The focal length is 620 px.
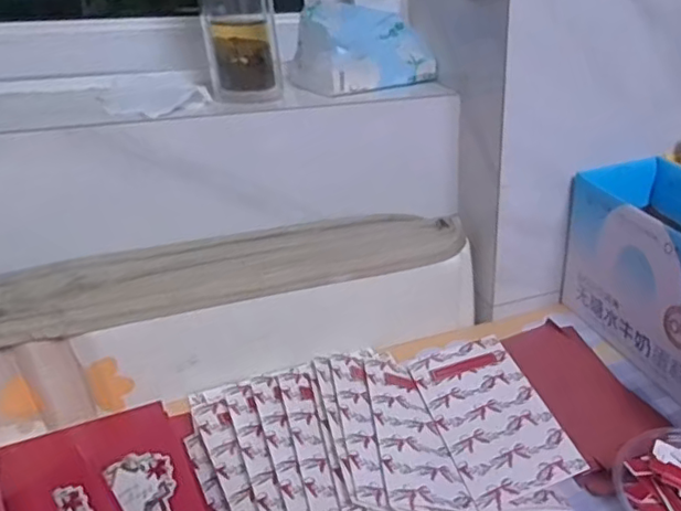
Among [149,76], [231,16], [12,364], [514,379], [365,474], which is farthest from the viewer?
[149,76]

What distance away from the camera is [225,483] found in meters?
0.471

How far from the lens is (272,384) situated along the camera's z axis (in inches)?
21.08

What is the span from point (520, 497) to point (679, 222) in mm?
353

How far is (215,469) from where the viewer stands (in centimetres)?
48.7

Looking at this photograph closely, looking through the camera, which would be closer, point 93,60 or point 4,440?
point 4,440

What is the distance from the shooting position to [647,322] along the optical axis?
54.5 cm

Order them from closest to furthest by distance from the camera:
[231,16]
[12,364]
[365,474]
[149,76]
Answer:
[365,474] → [12,364] → [231,16] → [149,76]

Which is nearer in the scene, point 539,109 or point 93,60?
point 539,109

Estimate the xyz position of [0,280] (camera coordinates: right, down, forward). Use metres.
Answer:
(-0.278, 0.024, 0.606)

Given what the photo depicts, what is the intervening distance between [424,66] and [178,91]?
0.800ft

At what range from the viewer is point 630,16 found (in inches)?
22.15

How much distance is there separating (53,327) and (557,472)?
40.5 centimetres

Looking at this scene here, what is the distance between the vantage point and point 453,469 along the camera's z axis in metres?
0.445

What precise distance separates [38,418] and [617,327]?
533 millimetres

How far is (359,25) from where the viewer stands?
2.147 ft

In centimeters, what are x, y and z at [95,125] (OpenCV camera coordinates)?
(-19.6, -10.7, 59.0)

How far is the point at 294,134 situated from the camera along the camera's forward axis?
0.650 m

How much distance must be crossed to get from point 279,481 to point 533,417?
196 mm

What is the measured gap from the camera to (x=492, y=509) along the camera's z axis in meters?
0.414

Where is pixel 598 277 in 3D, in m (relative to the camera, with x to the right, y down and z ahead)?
(0.268, 0.022, 0.606)

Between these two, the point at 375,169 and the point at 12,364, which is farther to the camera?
the point at 375,169

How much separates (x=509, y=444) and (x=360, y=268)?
22.0 cm
